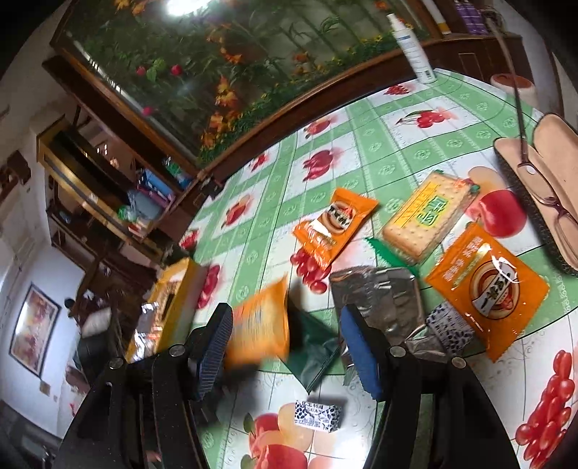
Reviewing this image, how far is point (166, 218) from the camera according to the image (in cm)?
157.9

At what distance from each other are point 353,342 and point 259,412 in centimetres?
14.1

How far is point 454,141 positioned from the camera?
7.39 inches

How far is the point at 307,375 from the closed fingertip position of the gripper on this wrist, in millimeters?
72

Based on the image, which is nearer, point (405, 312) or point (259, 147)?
point (405, 312)

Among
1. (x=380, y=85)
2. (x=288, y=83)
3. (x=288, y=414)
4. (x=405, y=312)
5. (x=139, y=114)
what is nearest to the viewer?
(x=405, y=312)

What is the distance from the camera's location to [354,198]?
23.5cm

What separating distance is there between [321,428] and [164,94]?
1.646 metres

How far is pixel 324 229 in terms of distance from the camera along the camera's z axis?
0.756 ft

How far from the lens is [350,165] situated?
296mm

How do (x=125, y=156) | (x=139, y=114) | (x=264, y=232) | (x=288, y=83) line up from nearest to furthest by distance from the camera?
(x=264, y=232)
(x=288, y=83)
(x=139, y=114)
(x=125, y=156)

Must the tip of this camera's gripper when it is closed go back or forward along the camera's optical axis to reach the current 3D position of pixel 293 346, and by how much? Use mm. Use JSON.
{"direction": "forward", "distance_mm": 52}

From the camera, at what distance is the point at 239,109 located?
1.113m

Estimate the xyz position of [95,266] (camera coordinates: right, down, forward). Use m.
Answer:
(-0.935, 0.087, 0.791)

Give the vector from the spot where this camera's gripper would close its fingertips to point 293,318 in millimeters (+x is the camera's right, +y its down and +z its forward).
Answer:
(7, 29, 72)

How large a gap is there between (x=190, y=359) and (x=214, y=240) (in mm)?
408

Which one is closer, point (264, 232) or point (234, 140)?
point (264, 232)

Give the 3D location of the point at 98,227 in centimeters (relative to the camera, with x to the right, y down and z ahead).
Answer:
(-328.1, -37.9, 283.9)

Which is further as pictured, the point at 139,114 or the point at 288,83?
the point at 139,114

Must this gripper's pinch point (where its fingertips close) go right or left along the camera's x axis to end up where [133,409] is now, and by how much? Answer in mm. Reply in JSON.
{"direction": "left", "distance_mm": 53}

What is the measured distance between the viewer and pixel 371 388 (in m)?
0.065

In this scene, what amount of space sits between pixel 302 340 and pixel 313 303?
1.47 inches

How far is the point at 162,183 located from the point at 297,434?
181.1cm

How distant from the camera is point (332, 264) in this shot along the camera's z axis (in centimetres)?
21.4

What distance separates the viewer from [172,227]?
165.2cm

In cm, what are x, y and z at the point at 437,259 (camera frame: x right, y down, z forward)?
(12.0, 0.9, 14.5)

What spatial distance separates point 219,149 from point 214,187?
83.4 centimetres
